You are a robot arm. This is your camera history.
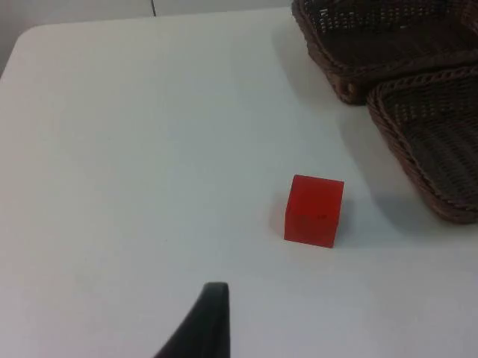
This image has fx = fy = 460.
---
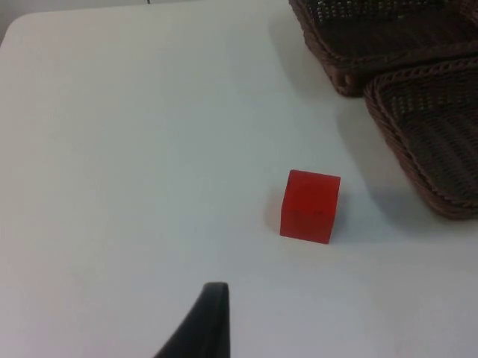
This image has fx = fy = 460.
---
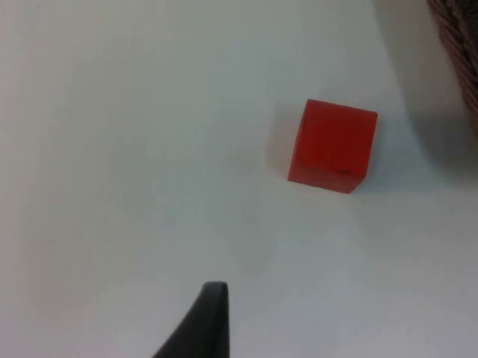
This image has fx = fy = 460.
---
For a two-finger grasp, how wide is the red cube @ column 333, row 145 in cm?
5.1 cm
